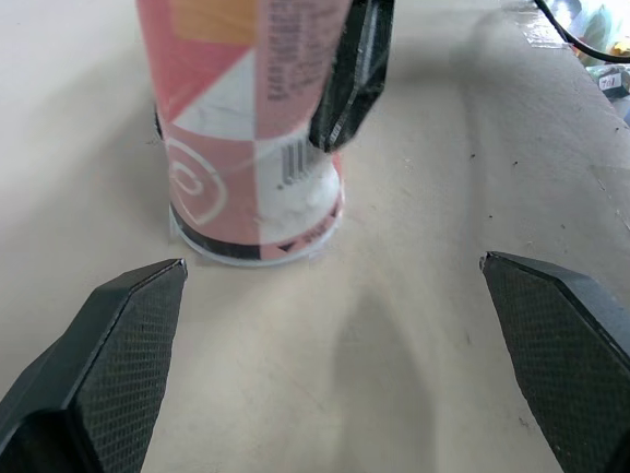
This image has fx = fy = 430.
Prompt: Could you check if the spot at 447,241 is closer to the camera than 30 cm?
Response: yep

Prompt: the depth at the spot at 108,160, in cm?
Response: 17.2 cm

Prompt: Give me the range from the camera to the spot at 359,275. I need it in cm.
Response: 13.4 cm

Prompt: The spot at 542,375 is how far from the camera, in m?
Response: 0.078 m

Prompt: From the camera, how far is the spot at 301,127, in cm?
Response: 10.9 cm

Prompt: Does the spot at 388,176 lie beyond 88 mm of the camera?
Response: yep

